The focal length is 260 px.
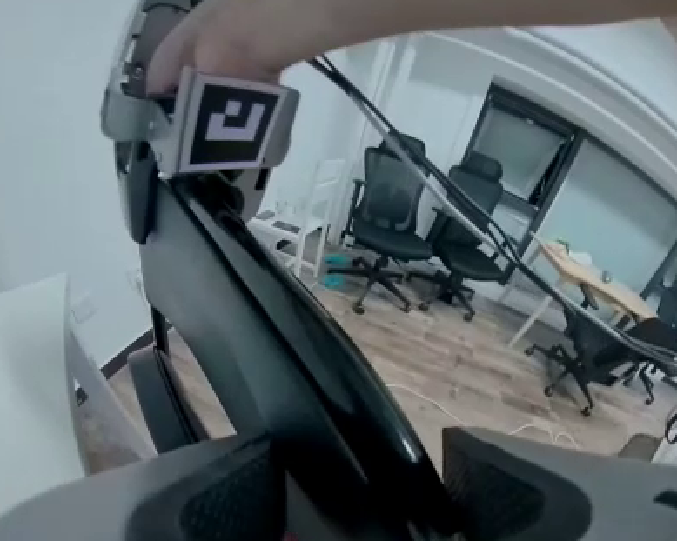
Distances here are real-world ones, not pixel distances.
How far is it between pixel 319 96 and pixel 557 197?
2.317 meters

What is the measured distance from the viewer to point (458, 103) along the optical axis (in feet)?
6.089

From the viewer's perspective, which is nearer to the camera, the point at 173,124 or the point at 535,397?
the point at 173,124

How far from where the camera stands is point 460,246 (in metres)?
2.013

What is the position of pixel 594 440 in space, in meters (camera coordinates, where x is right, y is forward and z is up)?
(1.719, 1.054, -1.106)

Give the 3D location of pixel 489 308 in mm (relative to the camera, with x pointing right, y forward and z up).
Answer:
(1407, 2182, -332)

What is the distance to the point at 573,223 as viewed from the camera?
2.060 meters

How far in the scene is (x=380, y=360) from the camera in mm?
1392

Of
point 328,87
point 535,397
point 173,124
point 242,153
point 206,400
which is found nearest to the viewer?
point 173,124

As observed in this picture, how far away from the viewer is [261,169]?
208mm

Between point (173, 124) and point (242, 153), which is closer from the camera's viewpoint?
point (173, 124)

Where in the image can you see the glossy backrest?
[282,336]

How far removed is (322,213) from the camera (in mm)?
1742

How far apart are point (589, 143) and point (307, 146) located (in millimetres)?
2561

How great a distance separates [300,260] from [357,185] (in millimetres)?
564

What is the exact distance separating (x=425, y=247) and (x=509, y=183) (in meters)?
1.537

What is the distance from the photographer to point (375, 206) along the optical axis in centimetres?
196.1

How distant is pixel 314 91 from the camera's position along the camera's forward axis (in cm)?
173.9
